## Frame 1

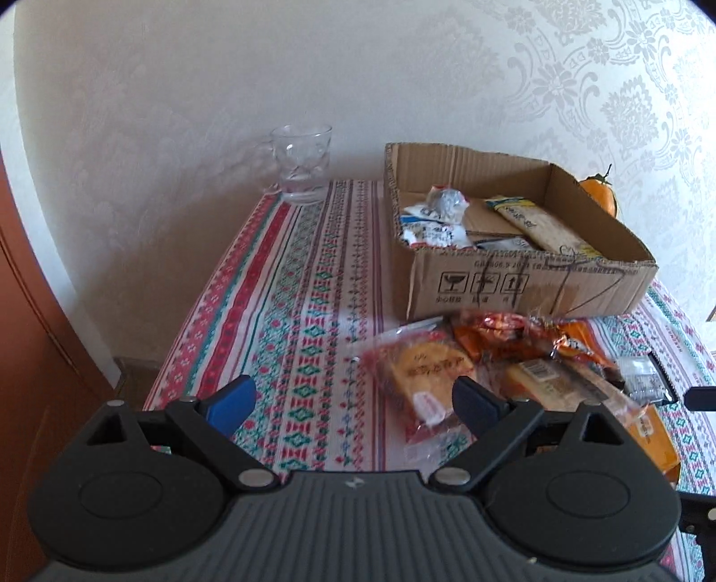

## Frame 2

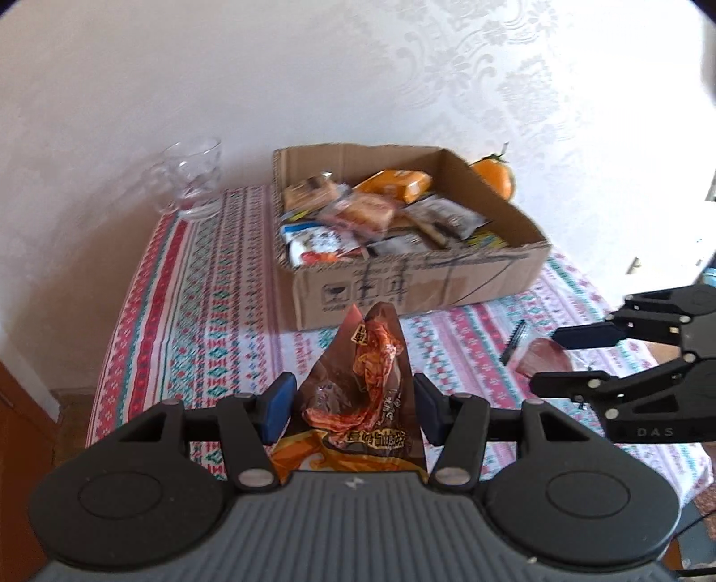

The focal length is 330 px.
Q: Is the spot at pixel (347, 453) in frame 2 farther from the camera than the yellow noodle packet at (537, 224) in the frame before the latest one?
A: No
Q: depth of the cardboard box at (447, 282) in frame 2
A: 10.8 inches
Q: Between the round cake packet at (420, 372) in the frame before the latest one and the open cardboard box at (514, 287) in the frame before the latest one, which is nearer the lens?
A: The round cake packet
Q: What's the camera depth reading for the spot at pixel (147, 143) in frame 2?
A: 14.6 inches
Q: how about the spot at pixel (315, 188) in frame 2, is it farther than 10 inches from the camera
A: Yes
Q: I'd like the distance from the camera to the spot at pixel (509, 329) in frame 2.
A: 11.7 inches
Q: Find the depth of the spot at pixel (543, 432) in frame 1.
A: 3.0 inches
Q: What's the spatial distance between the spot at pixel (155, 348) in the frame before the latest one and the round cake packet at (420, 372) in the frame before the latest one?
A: 30.4 inches
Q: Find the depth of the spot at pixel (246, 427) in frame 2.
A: 3.1 inches
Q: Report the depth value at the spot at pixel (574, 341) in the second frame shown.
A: 8.0 inches
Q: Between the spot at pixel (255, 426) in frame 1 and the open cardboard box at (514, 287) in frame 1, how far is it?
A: 8.1 inches
